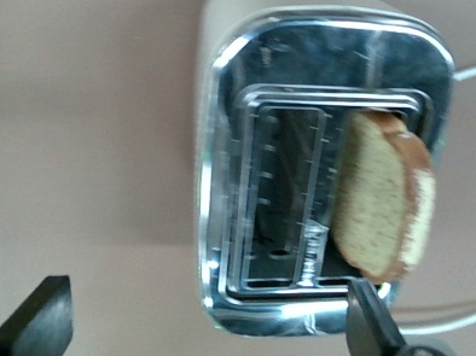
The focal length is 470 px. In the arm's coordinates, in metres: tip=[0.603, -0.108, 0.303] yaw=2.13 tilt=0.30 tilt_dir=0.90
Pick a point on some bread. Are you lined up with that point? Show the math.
Bread: at (384, 190)
Spot straight below the gripper: (202, 136)
Gap right in the image ~ 0.106 m
Gap up in the image ~ -0.029 m
Image right, in the arm's axes = (cos(yaw), sin(yaw)) = (cos(2.13), sin(2.13)) = (-0.531, 0.848)
Image up, in the arm's axes = (-sin(yaw), cos(yaw)) = (-0.848, -0.531)
Move = gap right * image right + gap up * image up = 0.106 * (-0.531, 0.848) + (-0.029) * (-0.848, -0.531) = (-0.032, 0.105) m
Goal = tip + move = (0.603, -0.108) + (-0.032, 0.105) = (0.571, -0.003) m
Distance to move = sqrt((-0.032)**2 + 0.105**2) = 0.110 m
Lined up (within 0.02 m)? 0.110 >= 0.02, so no
